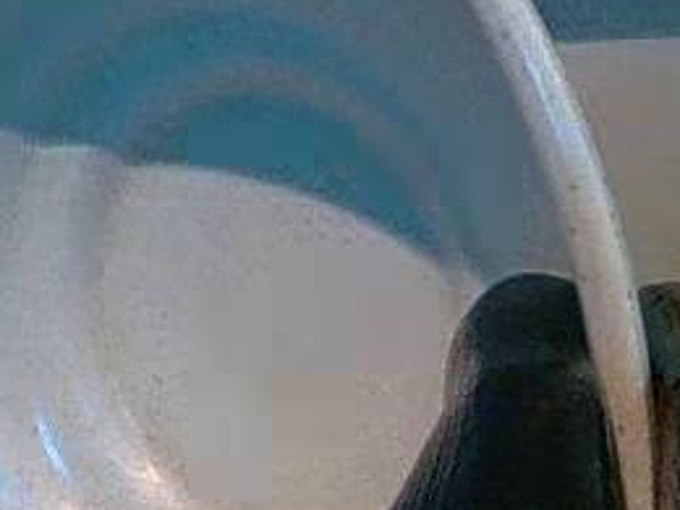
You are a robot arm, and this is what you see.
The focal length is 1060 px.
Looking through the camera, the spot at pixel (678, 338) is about 7 centimeters away.
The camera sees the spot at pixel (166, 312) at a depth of 16 centimeters.
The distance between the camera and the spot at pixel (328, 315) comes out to 14 centimeters.
